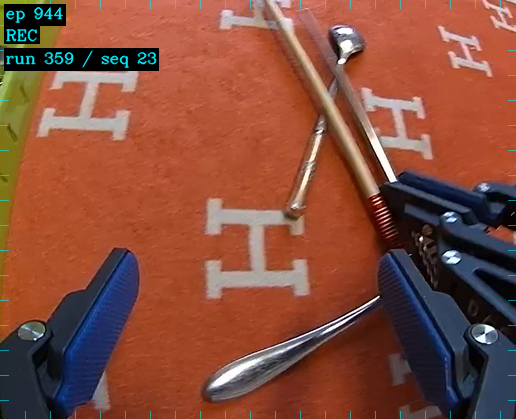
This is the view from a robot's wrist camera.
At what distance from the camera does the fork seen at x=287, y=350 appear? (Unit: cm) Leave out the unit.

15.8

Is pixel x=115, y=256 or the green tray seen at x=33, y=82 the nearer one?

pixel x=115, y=256

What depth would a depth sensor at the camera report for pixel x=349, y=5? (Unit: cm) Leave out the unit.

23.8

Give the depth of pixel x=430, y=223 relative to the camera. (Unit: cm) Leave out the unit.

15.6

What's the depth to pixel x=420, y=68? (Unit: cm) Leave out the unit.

23.5

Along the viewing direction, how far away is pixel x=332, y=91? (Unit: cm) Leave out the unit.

20.5

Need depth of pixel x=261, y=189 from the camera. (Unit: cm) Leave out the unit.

18.2

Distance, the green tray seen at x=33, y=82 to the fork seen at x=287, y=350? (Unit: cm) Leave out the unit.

17.1

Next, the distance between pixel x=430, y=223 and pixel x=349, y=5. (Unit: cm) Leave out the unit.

17.1

